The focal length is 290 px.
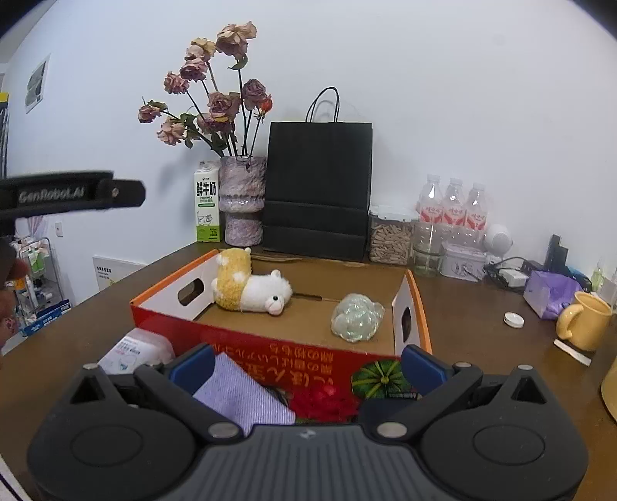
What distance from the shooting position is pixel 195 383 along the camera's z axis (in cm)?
10.7

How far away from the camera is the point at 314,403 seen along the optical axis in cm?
23.0

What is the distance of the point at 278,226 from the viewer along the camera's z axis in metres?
0.700

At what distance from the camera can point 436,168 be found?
2.131ft

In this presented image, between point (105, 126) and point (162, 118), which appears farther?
point (105, 126)

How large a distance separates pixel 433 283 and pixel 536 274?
238mm

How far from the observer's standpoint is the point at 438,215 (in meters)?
0.643

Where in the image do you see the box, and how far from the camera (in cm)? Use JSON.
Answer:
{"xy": [278, 343], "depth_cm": 25.5}

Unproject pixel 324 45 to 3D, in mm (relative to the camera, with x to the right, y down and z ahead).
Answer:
(43, -637, 590)

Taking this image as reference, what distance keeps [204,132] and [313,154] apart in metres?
0.325

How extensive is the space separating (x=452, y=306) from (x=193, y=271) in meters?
0.447

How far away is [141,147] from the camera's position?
0.848 meters

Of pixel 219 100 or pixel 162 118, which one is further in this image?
pixel 162 118

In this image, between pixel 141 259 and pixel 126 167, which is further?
pixel 141 259

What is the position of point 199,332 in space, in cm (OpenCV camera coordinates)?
(-11.0, 5.5, 27.2)

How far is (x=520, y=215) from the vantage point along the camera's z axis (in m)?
0.619

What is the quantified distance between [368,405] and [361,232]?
473mm

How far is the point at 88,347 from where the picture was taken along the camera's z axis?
12.30 inches
